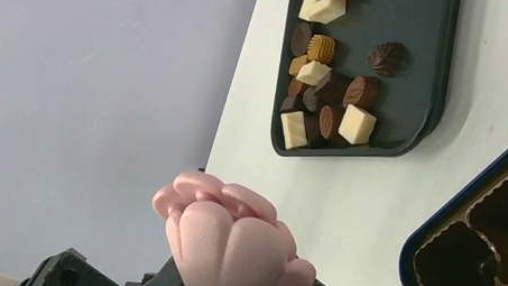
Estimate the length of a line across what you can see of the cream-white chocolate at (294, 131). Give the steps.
Real span ~ 3.5 cm
Opposite edges: (292, 112), (296, 147)
Apparent span = sqrt((296 - 292)**2 + (147 - 112)**2) = 35 px
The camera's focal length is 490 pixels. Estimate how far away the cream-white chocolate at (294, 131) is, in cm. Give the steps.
Depth = focal length * real span / apparent span = 490 * 3.5 / 35 = 49.0 cm
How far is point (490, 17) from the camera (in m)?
0.306
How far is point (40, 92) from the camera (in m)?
0.704
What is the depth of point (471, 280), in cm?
26.7
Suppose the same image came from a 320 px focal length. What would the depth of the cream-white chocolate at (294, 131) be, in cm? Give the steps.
Depth = focal length * real span / apparent span = 320 * 3.5 / 35 = 32.0 cm
